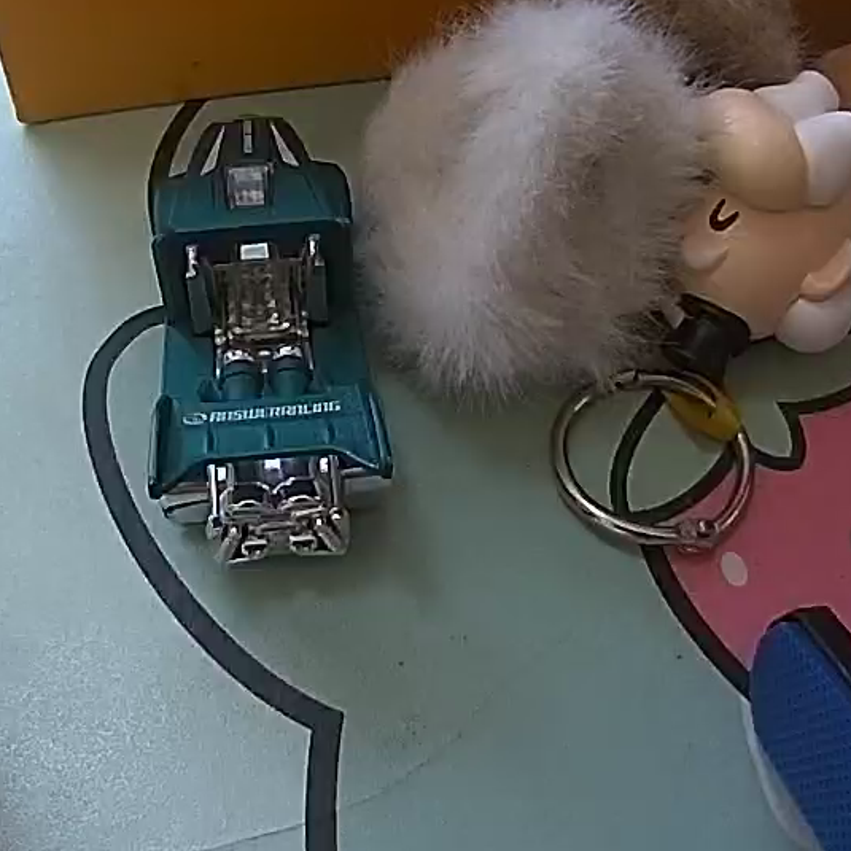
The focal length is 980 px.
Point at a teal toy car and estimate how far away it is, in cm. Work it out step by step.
Pixel: (264, 411)
Endpoints: (163, 339), (363, 339)
Size in the image = 363 - 163 = 200 px
Physical size ≈ 2.6 cm
Depth = focal length · physical size / size in the image = 980 · 2.6 / 200 = 12.7 cm
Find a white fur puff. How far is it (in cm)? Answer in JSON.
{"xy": [530, 166], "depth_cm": 11.3}
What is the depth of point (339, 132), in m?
0.173
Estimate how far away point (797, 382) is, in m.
0.143
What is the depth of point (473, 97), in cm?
11.9
